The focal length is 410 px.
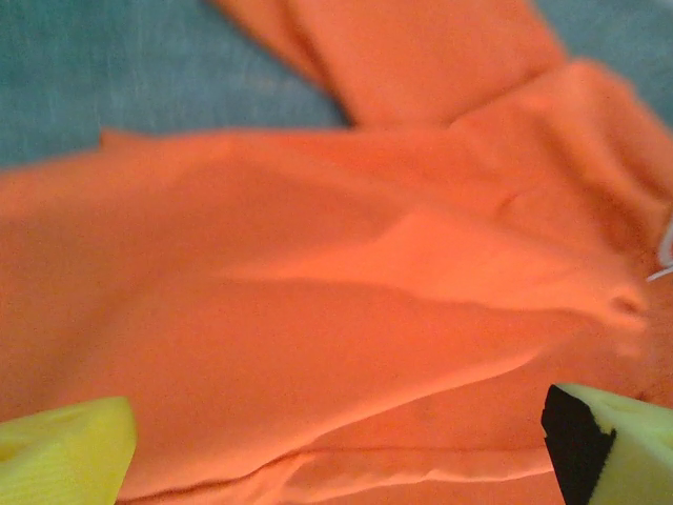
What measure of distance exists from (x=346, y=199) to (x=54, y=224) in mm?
157

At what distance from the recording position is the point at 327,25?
0.293 m

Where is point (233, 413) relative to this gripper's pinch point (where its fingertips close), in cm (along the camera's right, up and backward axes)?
(-5.0, -4.6, -11.5)

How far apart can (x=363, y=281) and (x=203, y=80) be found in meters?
0.166

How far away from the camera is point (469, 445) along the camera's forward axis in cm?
27.1

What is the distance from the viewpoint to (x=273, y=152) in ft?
0.817

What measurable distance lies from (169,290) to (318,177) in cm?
10.7

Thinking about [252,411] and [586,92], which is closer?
[252,411]

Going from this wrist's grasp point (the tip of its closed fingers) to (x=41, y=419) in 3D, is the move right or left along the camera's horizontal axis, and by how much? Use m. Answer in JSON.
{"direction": "left", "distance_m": 0.058}

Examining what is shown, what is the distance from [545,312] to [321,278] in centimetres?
16.9

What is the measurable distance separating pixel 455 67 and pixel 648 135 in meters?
0.179

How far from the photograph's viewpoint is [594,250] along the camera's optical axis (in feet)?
1.080

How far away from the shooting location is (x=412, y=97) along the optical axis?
0.311 m

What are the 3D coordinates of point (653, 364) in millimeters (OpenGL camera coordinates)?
(262, -90, -333)

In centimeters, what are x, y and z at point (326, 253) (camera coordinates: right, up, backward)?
(-0.3, 0.0, -24.5)

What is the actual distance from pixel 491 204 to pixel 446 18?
16.5cm

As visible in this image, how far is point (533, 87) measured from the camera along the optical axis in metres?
0.327

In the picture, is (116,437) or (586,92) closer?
(116,437)

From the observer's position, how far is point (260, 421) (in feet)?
0.691

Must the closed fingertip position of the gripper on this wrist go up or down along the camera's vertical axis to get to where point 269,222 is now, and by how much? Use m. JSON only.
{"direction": "up", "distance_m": 0.053}

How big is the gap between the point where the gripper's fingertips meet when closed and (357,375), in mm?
154

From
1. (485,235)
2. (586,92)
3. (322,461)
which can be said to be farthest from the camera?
(586,92)

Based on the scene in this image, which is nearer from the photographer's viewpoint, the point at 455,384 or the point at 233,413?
the point at 233,413

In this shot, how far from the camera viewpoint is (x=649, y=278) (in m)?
0.354

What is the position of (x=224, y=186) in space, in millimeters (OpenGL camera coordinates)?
(-63, 39, -243)

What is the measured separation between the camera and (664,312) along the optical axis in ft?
1.155

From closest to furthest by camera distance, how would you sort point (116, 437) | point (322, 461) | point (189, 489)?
1. point (116, 437)
2. point (189, 489)
3. point (322, 461)
